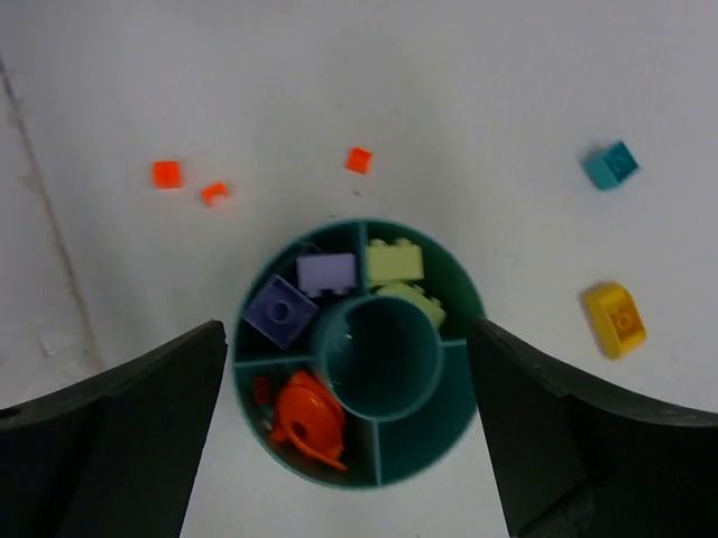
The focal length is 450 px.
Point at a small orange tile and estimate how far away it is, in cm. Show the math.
Location: (165, 170)
Endpoints: (153, 175), (182, 175)
Apparent span = 182 − 153 = 29 px
Real span ≈ 1.9 cm
Depth = focal length × real span ÷ apparent span = 450 × 1.9 ÷ 29 = 29.5 cm
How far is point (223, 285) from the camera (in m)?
0.316
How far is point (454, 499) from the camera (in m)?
0.348
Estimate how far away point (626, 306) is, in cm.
38.1
